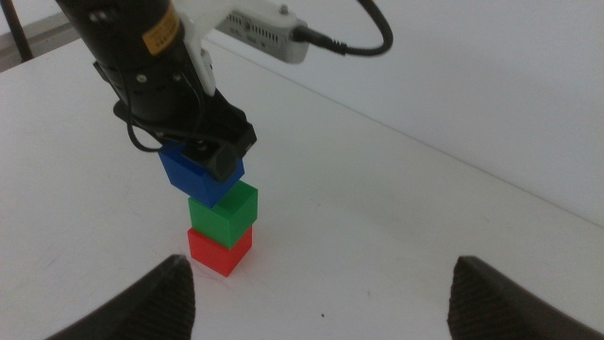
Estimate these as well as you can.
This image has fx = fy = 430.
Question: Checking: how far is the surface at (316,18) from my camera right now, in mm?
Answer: around 656 mm

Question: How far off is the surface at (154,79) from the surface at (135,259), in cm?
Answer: around 30 cm

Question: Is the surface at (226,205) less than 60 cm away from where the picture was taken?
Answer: yes

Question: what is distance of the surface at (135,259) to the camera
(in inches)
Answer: around 20 in

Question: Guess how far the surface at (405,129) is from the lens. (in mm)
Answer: around 709 mm

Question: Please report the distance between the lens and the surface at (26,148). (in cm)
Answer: around 60 cm

